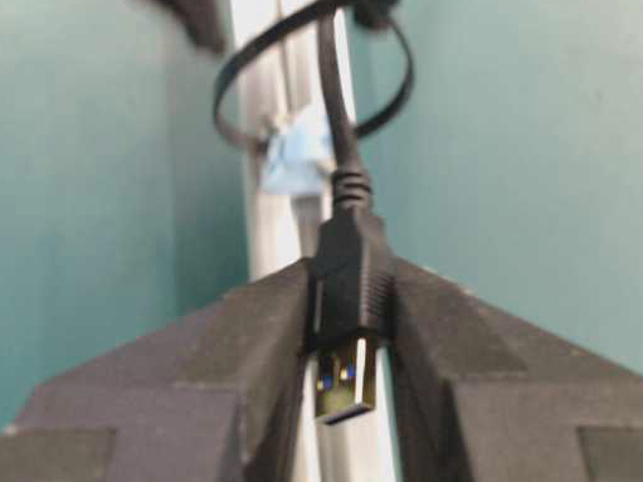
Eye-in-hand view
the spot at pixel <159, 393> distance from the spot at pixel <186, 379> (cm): 0.5
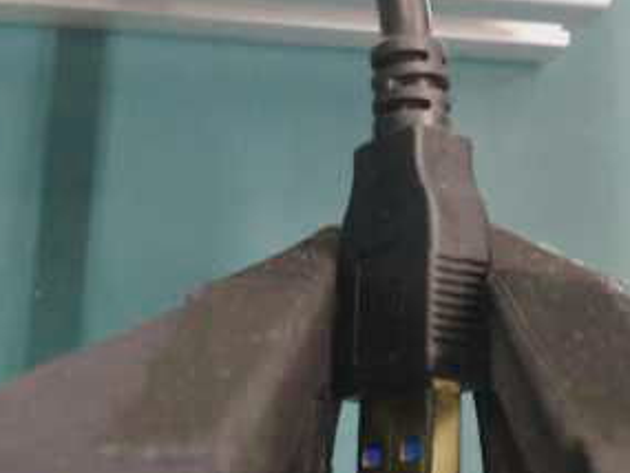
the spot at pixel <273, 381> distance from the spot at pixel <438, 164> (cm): 5.2
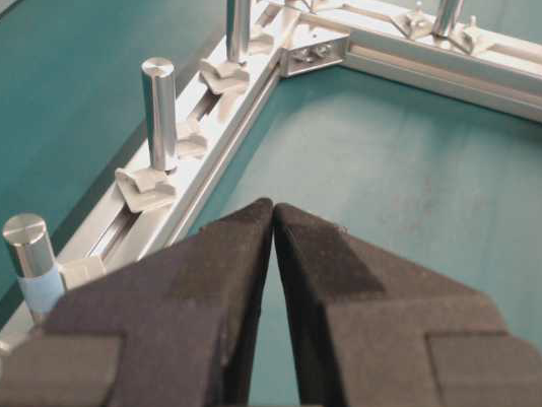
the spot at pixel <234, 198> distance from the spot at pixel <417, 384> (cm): 23.0
